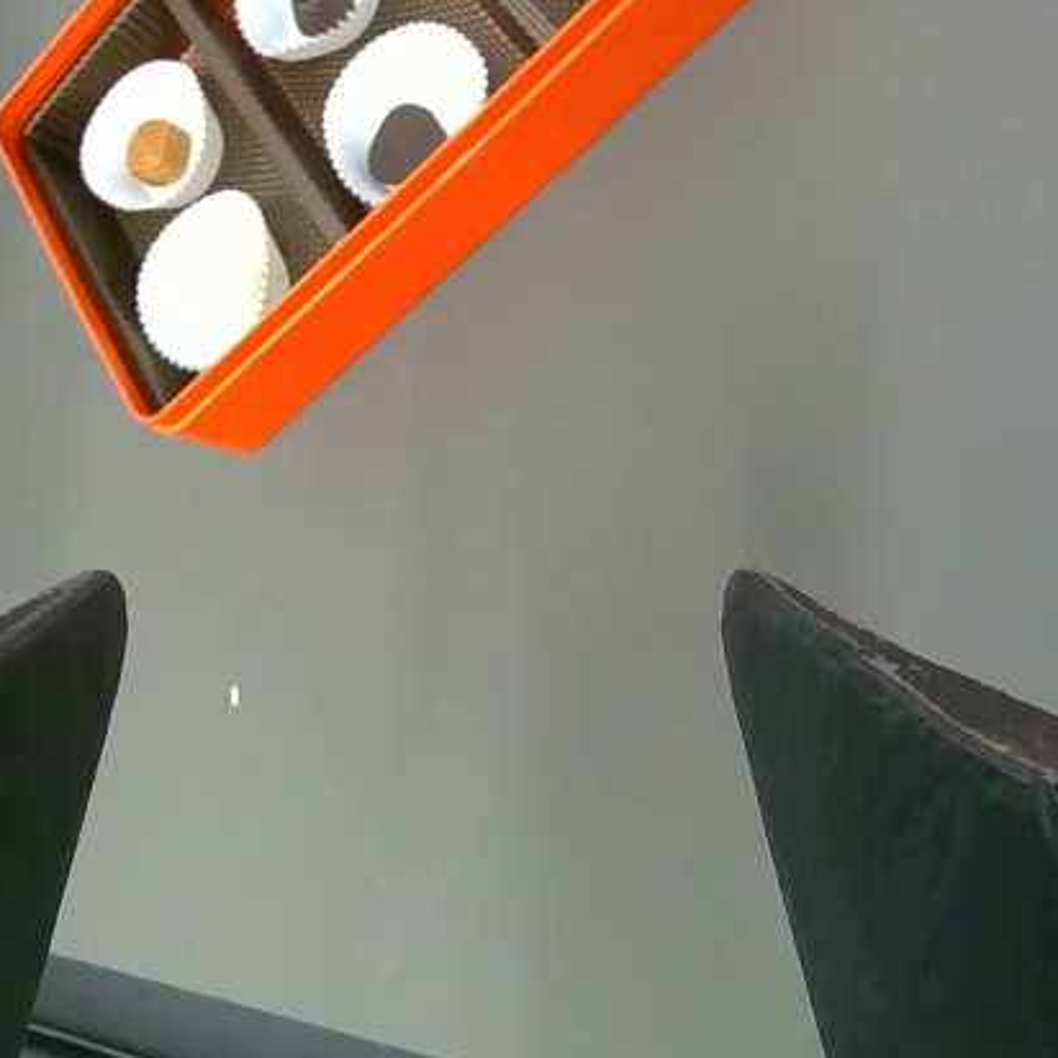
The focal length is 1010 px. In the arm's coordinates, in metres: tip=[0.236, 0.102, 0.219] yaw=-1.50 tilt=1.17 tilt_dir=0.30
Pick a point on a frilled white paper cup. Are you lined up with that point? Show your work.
Frilled white paper cup: pixel (157, 88)
Spot straight below the gripper: (726, 653)
Gap right in the picture: about -0.235 m
Gap up in the picture: about 0.258 m
Picture right, in the arm's axes = (cos(yaw), sin(yaw)) = (cos(-1.50), sin(-1.50)) = (0.071, -0.997)
Picture up, in the arm's axes = (-sin(yaw), cos(yaw)) = (0.997, 0.071)
Move = gap right * picture right + gap up * picture up = -0.235 * (0.071, -0.997) + 0.258 * (0.997, 0.071) = (0.241, 0.253) m
New position = tip + move = (0.236, 0.102) + (0.241, 0.253) = (0.477, 0.355) m
Length of the move = sqrt(0.241^2 + 0.253^2) = 0.349 m
Lined up (within 0.02 m)? 0.349 >= 0.02, so no
